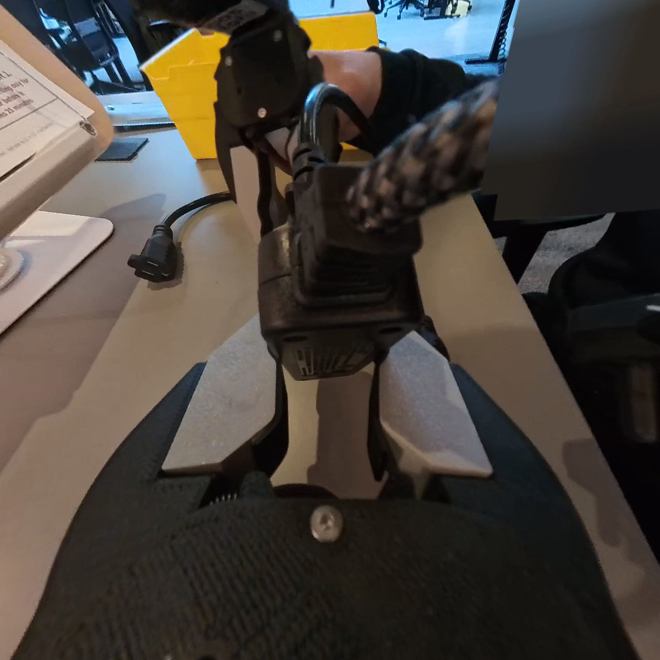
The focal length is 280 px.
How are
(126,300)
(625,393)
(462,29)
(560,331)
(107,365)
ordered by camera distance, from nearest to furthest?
(625,393), (107,365), (126,300), (560,331), (462,29)

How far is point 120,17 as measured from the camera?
1.339 metres

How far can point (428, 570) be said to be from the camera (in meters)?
0.044

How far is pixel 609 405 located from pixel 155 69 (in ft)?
1.924

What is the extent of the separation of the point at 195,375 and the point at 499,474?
8.6 cm

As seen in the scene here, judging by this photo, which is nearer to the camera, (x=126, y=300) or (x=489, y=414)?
(x=489, y=414)

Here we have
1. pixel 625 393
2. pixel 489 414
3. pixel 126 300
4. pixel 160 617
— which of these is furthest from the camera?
pixel 126 300

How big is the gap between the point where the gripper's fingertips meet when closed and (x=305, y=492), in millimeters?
105

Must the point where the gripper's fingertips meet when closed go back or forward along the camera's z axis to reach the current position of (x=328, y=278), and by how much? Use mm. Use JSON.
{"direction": "back", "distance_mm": 95}

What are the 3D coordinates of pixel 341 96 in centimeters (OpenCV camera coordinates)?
(0.6, -11.7, 13.9)

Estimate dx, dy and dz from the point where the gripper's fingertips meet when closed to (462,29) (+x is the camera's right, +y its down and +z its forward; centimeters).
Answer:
(171.9, -387.9, 343.8)

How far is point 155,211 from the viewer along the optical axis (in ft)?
1.084

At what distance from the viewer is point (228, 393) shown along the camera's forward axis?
0.267 feet

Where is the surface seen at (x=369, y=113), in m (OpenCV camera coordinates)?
(0.036, -0.200, 0.256)

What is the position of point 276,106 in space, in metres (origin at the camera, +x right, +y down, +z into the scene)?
(-0.036, -0.153, 0.190)

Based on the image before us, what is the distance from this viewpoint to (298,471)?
0.160 m

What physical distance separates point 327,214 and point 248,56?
22.0 cm

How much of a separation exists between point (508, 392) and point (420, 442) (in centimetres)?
14.5

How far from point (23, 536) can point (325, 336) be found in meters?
0.215

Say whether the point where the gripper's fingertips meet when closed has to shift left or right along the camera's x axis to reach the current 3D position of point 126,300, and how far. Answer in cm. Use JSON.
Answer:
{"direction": "left", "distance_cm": 18.2}

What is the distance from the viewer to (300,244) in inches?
2.37

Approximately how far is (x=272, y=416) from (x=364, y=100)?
289 millimetres

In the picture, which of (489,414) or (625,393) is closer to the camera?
(489,414)

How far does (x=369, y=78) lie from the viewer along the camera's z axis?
24.1cm

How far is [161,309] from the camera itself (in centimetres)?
24.0

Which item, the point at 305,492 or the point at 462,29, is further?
the point at 462,29

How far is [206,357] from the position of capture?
20.8 cm
